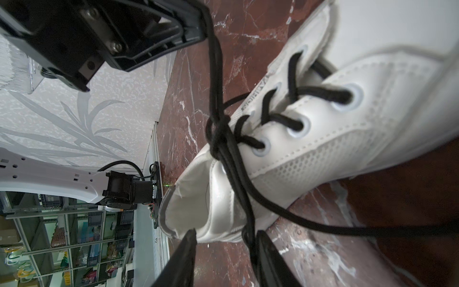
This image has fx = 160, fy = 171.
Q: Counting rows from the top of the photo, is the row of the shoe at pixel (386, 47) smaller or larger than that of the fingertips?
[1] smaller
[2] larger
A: [1]
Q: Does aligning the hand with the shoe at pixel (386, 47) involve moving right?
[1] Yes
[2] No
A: [1]
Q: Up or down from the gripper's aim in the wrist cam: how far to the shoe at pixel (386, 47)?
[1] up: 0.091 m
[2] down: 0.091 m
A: [1]
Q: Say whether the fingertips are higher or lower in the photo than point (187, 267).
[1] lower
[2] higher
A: [2]
